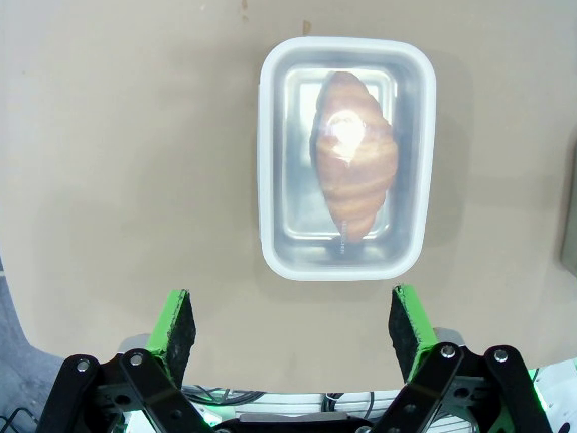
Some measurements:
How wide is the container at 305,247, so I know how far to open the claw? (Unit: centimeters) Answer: 14.0 cm
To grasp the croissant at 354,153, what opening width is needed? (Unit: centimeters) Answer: 6.8 cm
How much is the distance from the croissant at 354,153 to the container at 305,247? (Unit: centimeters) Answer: 11.4 cm
